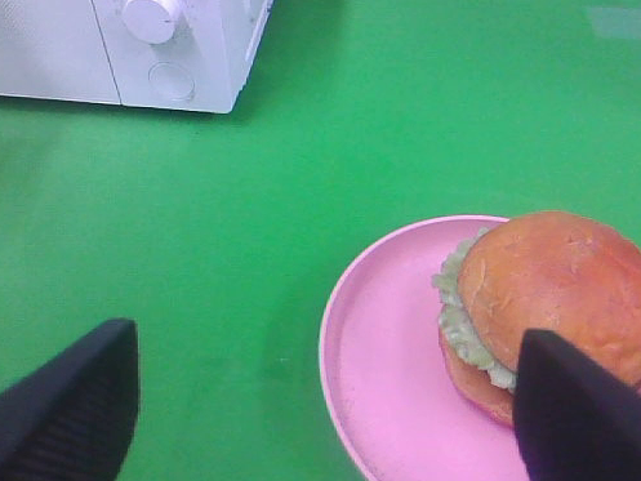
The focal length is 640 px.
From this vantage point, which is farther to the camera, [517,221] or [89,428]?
[517,221]

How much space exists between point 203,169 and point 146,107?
93 millimetres

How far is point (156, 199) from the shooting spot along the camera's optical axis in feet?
1.57

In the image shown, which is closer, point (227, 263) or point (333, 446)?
point (333, 446)

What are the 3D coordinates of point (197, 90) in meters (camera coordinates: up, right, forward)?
(0.117, -0.095, 0.499)

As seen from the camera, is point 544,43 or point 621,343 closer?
point 621,343

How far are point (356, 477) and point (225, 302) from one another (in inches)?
5.40

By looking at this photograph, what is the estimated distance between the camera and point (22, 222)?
0.47 metres

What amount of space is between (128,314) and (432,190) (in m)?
0.23

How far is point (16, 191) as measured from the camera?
48.8cm

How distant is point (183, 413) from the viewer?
374 mm

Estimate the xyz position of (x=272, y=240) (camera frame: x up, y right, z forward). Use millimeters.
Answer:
(0, -33, 452)

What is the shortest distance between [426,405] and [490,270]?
9.2 centimetres

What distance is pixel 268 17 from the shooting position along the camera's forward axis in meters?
0.63

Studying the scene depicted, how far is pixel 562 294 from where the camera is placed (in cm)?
31.2

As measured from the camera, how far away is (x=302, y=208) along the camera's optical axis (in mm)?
470

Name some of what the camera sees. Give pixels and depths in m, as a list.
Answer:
- microwave (90, 5): 0.449 m
- burger (560, 294): 0.312 m
- pink plate (373, 366): 0.386 m

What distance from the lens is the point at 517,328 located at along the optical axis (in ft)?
1.04
